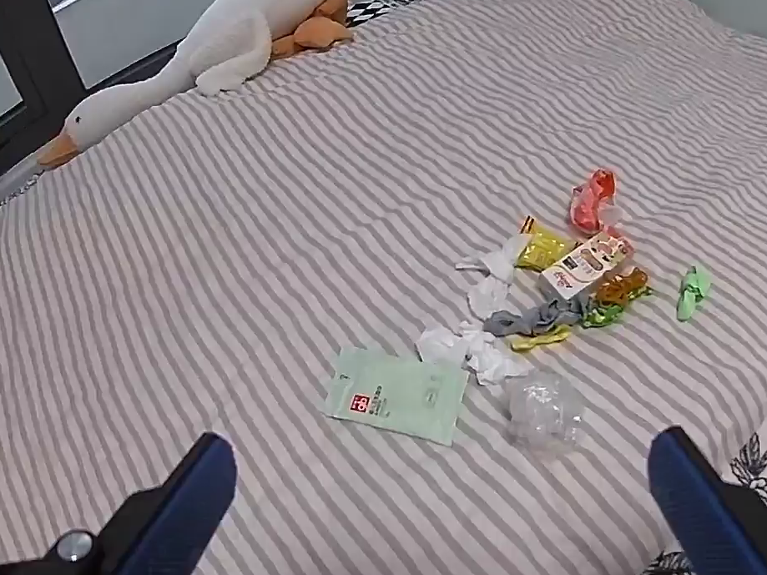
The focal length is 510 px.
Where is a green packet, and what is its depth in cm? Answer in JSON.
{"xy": [396, 393], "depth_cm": 55.1}
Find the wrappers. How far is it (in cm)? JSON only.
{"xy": [592, 270], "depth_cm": 59.8}
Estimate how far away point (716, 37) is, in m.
1.001
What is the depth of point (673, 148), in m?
0.790
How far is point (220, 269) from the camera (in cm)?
66.6
